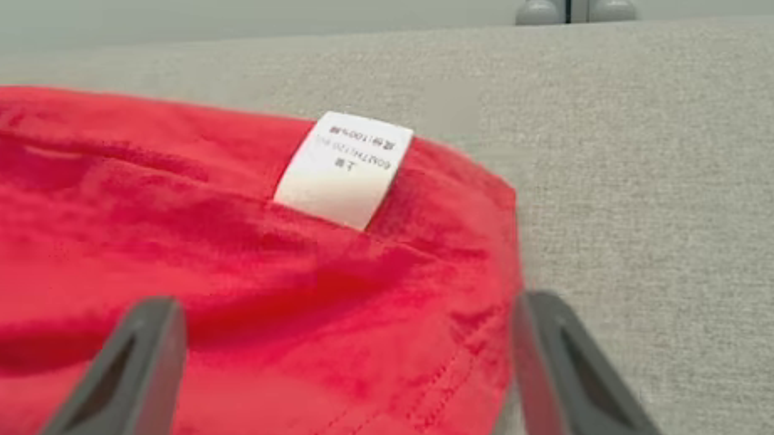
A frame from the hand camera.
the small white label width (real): 2.6 centimetres
